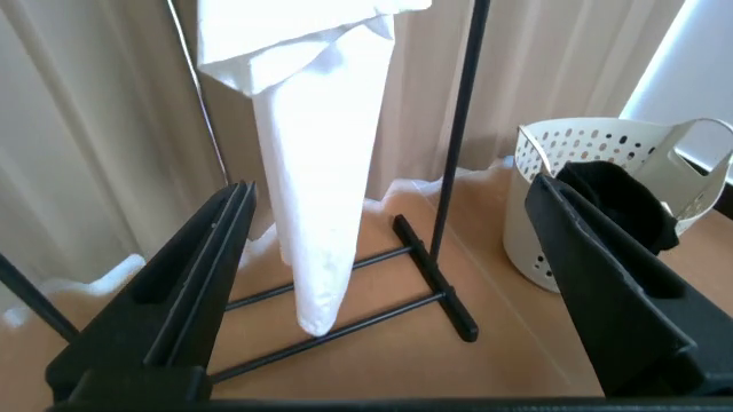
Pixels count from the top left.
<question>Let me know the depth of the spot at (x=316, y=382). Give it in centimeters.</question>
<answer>80.9 cm.</answer>
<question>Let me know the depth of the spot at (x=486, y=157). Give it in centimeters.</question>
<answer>123.5 cm.</answer>
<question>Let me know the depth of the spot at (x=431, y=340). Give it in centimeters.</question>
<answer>87.6 cm.</answer>
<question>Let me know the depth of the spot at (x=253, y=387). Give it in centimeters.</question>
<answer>80.1 cm.</answer>
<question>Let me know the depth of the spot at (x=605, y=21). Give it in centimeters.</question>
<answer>105.7 cm.</answer>
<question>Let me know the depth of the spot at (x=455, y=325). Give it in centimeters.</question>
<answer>89.6 cm.</answer>
